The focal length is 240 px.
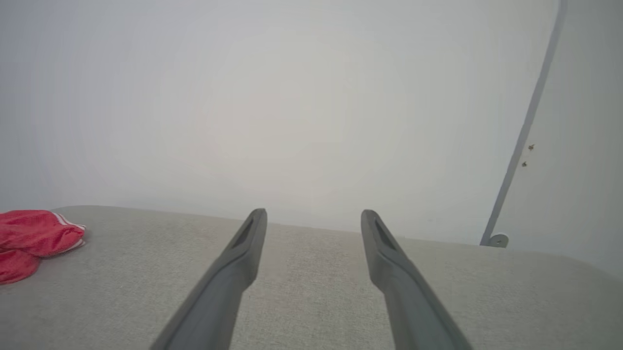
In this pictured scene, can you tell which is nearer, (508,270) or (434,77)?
(508,270)

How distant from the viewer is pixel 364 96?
466 millimetres

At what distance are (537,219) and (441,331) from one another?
67.9cm

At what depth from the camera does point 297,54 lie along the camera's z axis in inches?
17.99

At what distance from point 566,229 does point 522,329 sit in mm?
477

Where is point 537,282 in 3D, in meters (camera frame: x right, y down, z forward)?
(0.289, 0.115, 0.299)

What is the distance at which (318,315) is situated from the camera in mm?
249

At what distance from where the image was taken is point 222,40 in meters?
0.469

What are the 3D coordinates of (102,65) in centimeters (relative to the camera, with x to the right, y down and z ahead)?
(-48.1, -29.4, 52.7)

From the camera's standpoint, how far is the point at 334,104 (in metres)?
0.481

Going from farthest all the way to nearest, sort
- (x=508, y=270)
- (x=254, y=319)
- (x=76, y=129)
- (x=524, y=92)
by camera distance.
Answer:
1. (x=76, y=129)
2. (x=524, y=92)
3. (x=508, y=270)
4. (x=254, y=319)

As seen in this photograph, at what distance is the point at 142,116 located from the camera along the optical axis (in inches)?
22.10

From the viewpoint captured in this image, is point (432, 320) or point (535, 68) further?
point (535, 68)

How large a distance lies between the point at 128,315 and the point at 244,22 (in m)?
0.504

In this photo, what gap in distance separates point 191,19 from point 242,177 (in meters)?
0.333

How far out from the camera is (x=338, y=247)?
367 millimetres

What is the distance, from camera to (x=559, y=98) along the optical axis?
0.435m

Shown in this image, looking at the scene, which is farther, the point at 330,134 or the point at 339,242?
the point at 330,134

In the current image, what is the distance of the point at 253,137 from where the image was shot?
0.537m

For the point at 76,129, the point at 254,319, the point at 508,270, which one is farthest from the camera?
the point at 76,129

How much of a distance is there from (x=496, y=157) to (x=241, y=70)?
53.6 cm

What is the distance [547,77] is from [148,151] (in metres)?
0.871

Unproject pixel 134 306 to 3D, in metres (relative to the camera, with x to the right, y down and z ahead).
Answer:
(-0.195, 0.123, 0.255)
